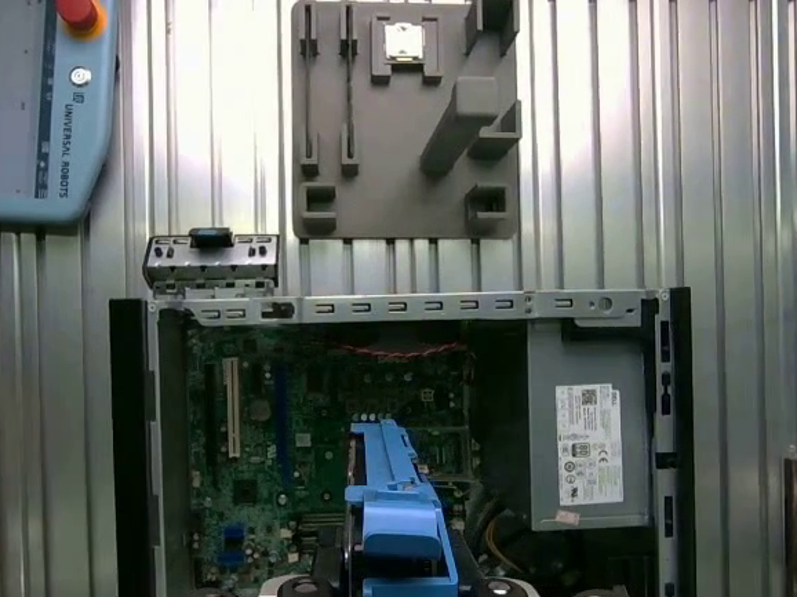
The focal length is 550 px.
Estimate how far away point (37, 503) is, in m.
0.493
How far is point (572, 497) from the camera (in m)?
0.352
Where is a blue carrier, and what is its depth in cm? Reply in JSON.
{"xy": [389, 517], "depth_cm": 12.7}
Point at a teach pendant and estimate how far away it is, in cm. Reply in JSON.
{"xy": [11, 104], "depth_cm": 45.9}
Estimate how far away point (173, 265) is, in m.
0.363
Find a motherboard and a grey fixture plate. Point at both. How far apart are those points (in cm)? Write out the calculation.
Motherboard: at (287, 441), depth: about 48.1 cm
Grey fixture plate: at (403, 117), depth: about 49.7 cm
Difference across the image: about 31.1 cm
Depth difference = 49.7 - 48.1 = 1.6 cm
Straight-line distance = sqrt(difference across the image^2 + depth difference^2) = sqrt(31.1^2 + 1.6^2) = 31.1 cm
